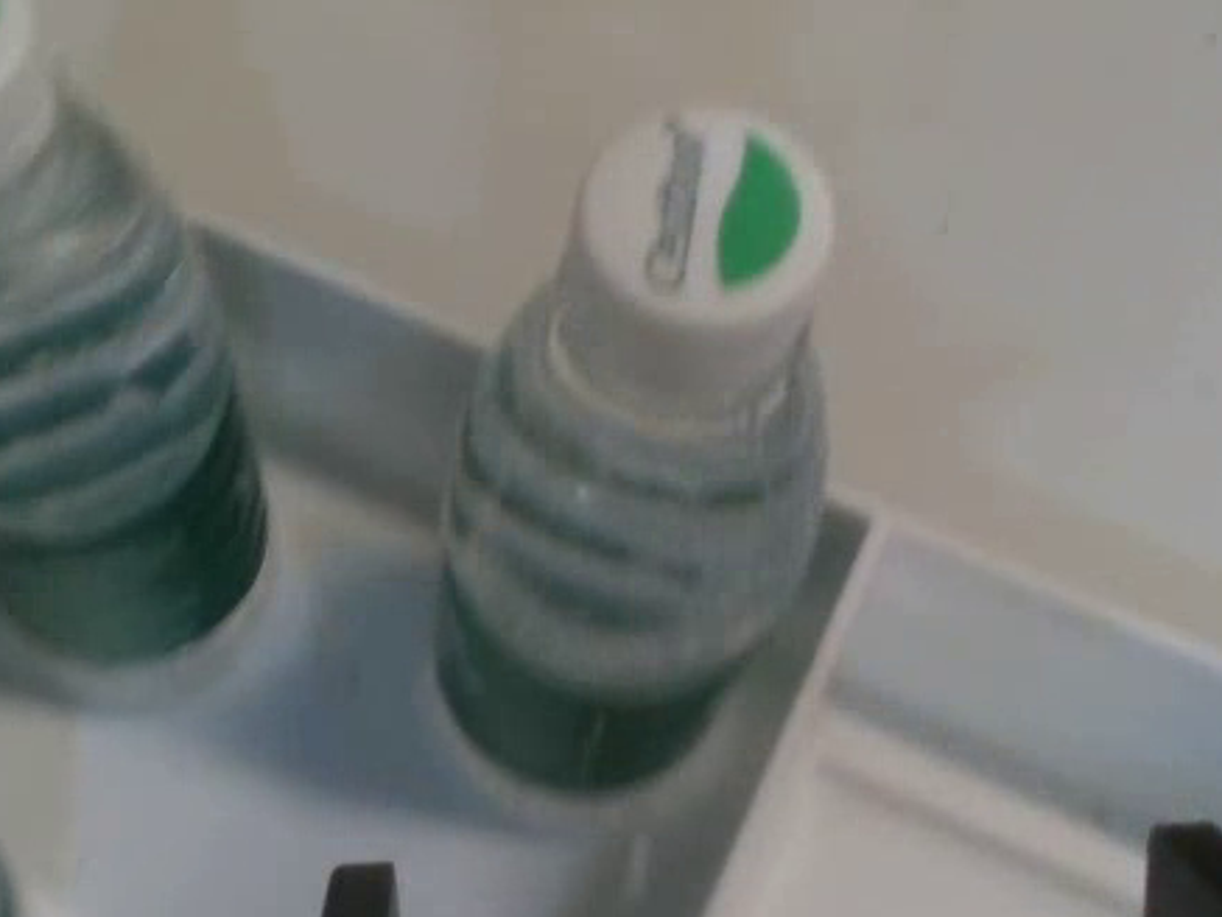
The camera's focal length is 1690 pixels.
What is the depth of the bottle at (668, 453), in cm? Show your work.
Physical size ~ 5.5 cm
Endpoints: (463, 428), (823, 473)
Apparent size = sqrt((823 - 463)**2 + (473 - 428)**2) = 363 px
Distance = focal length * physical size / apparent size = 1690 * 5.5 / 363 = 25.6 cm
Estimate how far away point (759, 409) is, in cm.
22.7
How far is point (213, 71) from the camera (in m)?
0.445
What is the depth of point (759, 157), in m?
0.210
